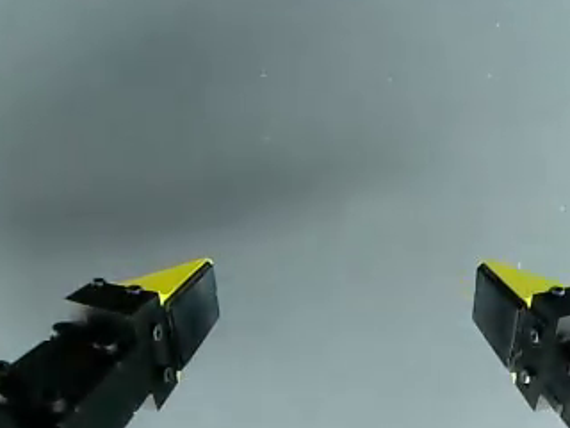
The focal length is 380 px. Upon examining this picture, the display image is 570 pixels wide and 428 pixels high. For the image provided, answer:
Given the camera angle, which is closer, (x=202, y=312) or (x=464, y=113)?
(x=202, y=312)

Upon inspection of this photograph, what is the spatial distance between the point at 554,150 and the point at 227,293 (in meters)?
0.237

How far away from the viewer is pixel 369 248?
226 mm

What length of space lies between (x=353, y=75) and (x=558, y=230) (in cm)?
18.6

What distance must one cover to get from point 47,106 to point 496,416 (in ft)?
1.419

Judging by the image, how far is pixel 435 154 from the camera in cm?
20.9

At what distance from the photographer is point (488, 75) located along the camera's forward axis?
194 mm

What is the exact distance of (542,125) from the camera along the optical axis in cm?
20.1

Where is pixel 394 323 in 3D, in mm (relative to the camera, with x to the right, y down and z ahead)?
(70, 76, 241)

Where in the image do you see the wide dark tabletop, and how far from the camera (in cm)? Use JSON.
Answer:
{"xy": [348, 68], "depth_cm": 19.8}

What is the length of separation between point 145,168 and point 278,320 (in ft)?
0.412

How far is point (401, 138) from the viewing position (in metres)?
0.207

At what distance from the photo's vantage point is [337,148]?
210 mm

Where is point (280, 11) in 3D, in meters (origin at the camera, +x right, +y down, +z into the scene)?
(-0.005, -0.112, 0.190)

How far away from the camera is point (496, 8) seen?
18.2cm

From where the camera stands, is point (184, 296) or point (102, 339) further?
point (184, 296)

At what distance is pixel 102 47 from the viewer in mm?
198

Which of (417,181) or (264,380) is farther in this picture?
(264,380)
